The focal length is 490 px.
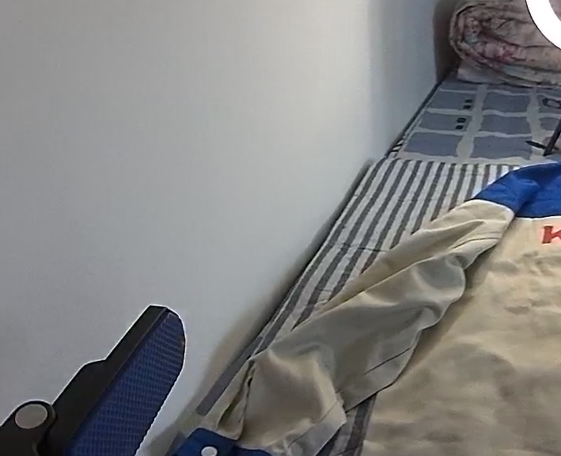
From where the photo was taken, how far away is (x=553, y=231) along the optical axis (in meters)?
0.65

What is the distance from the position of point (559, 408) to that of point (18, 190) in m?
0.50

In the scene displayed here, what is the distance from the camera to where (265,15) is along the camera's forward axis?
538mm

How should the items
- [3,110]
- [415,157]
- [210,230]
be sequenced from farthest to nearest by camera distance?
[415,157] > [210,230] > [3,110]

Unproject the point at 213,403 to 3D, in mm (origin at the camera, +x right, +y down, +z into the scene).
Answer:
(-81, 196, 525)

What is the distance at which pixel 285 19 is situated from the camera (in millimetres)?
579

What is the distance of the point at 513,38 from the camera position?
1.30 meters

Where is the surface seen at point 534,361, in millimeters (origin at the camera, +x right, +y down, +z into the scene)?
(264, 151, 462)

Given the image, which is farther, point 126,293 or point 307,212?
point 307,212

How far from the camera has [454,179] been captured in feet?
2.83

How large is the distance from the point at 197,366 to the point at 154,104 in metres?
0.28

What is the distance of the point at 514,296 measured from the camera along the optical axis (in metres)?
0.55

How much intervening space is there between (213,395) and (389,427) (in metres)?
0.20

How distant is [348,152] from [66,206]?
0.59 m

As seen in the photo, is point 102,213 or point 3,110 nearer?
point 3,110

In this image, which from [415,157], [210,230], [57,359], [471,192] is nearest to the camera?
[57,359]

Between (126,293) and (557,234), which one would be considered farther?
(557,234)

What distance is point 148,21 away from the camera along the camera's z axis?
380 mm

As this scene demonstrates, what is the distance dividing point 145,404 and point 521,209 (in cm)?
73.9

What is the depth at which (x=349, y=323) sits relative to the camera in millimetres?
515

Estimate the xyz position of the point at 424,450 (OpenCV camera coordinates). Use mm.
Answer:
(122, 208, 405)

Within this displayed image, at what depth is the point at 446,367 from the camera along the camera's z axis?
480 mm

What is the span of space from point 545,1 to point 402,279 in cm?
62.2
